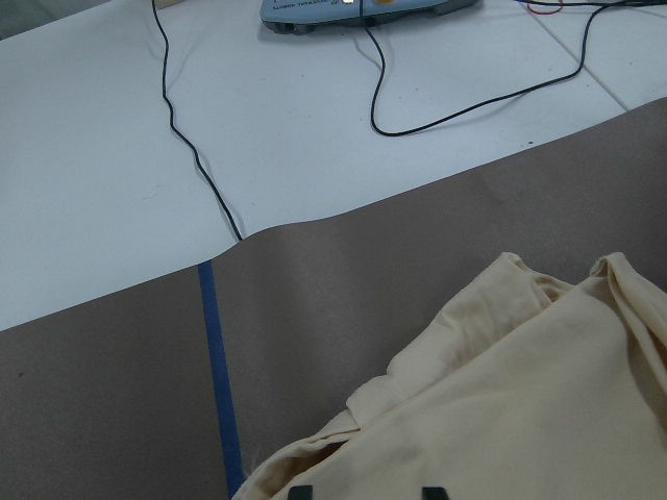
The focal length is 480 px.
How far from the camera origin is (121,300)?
13.21 inches

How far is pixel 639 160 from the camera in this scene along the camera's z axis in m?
0.316

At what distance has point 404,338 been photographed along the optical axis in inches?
11.18

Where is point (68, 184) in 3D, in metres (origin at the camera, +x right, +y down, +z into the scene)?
(-0.318, -0.081, 0.579)

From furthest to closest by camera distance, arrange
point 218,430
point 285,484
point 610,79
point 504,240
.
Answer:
point 610,79 > point 504,240 > point 218,430 > point 285,484

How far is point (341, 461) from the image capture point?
0.737ft

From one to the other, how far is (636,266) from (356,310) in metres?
0.165

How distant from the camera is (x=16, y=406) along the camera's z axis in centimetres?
30.7

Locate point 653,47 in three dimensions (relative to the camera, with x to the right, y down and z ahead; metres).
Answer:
(0.344, -0.221, 0.518)

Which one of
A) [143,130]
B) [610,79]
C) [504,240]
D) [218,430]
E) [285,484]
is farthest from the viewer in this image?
[143,130]

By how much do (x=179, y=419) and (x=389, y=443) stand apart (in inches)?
5.02

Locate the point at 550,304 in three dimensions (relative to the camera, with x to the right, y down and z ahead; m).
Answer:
(0.116, 0.028, 0.260)

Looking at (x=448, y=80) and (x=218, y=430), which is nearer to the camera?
(x=218, y=430)

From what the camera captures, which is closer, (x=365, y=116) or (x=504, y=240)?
(x=504, y=240)

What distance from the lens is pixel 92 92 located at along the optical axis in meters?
0.676

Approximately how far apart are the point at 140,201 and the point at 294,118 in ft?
0.651

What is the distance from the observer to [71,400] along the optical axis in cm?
30.2

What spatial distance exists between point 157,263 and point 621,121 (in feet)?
1.370

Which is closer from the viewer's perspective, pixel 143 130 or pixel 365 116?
pixel 365 116

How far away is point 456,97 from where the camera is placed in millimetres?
535

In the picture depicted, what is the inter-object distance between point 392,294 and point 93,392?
196 mm

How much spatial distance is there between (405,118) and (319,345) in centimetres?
32.7

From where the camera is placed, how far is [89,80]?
0.695 metres
